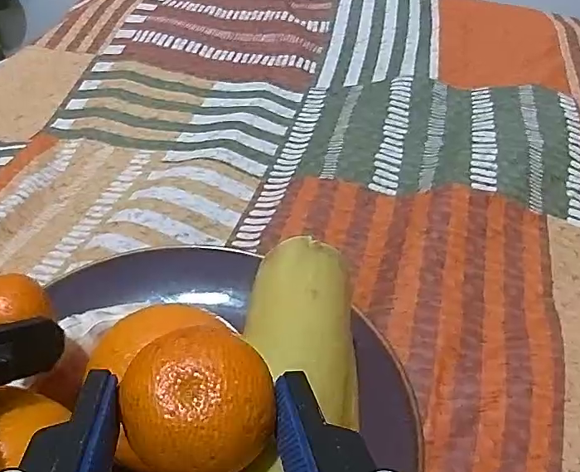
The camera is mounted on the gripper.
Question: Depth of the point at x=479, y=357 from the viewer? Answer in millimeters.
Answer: 219 millimeters from the camera.

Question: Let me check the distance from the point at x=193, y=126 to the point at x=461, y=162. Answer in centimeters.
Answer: Looks like 19.2 centimeters.

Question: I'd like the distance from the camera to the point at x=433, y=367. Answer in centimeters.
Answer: Approximately 21.7 centimeters.

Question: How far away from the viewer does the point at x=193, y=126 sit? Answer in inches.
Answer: I'd say 14.5 inches.

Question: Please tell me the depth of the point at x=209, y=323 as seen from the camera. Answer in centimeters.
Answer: Somewhere near 16.9 centimeters.

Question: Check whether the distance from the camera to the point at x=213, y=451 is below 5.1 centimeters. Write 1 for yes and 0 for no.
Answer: 0

